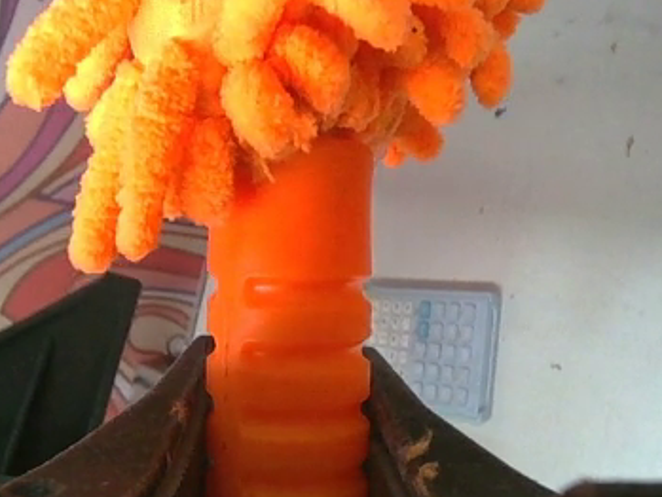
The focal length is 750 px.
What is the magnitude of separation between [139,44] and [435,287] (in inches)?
16.38

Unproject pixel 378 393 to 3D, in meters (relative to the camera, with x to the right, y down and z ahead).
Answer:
(0.007, 0.022, 0.113)

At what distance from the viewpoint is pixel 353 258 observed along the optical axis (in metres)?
0.108

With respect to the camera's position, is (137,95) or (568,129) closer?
(137,95)

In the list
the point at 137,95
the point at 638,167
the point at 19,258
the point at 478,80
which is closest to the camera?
the point at 137,95

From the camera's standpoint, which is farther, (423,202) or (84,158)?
(84,158)

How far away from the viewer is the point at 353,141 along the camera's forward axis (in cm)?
10.5

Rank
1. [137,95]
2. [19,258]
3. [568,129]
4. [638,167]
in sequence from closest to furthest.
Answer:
[137,95] → [638,167] → [568,129] → [19,258]

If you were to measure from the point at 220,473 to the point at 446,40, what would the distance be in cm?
6.6

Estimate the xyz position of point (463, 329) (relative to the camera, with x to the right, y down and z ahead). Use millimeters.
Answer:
(83, 51, 471)

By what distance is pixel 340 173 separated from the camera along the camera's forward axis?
0.343 feet

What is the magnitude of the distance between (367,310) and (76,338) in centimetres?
16.7

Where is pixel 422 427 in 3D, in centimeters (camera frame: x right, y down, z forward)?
(1.2, 2.4, 9.9)

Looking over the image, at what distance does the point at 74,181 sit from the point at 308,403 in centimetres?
55.0

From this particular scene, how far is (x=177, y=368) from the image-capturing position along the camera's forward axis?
12.4 centimetres

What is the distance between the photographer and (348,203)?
106 mm

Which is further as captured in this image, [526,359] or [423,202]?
[423,202]

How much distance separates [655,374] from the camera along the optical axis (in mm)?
411

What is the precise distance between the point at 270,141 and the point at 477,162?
1.398 ft

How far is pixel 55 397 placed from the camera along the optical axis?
0.239 metres

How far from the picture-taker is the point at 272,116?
0.294 ft

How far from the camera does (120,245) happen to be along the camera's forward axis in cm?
9.7
